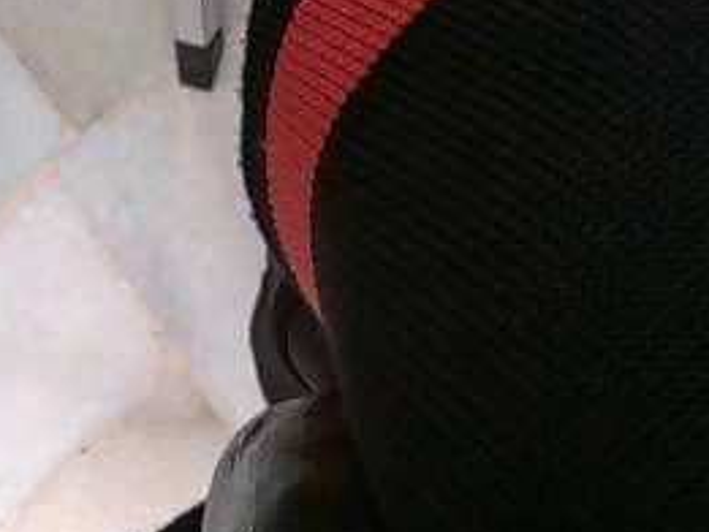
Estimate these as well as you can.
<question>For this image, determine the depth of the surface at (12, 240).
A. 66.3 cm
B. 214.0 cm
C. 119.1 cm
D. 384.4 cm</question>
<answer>A</answer>
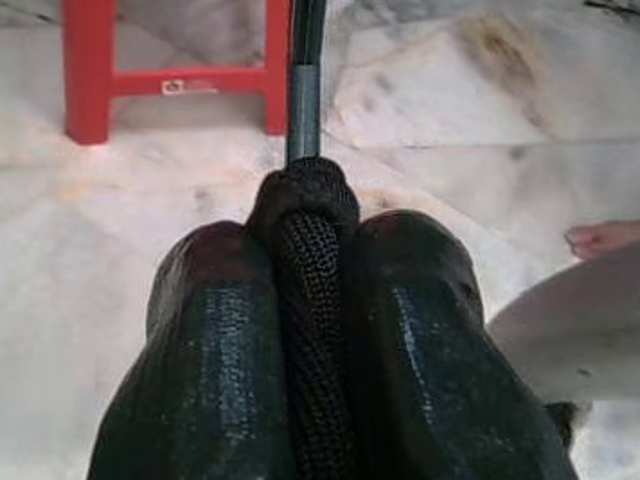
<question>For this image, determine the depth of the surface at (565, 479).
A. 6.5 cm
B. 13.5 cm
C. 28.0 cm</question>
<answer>A</answer>
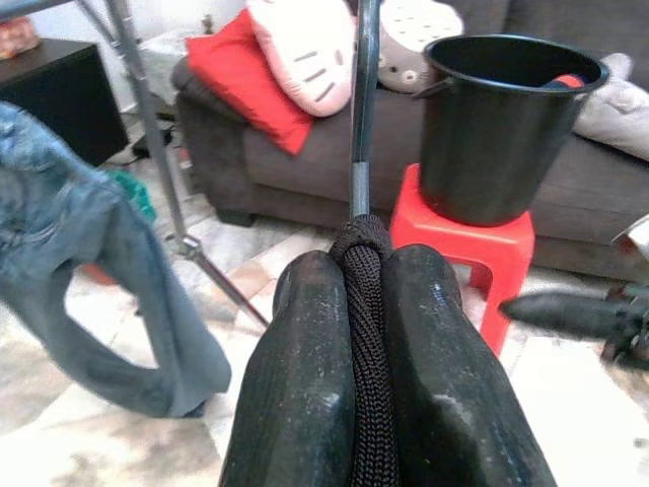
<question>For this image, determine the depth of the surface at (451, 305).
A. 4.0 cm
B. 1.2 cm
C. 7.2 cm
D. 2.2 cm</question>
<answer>C</answer>
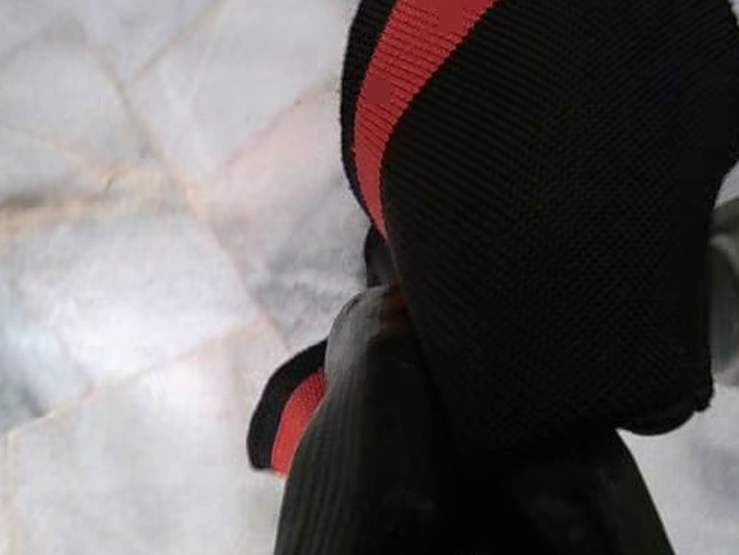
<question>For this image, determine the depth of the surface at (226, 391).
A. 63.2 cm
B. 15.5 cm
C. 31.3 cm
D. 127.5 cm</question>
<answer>A</answer>
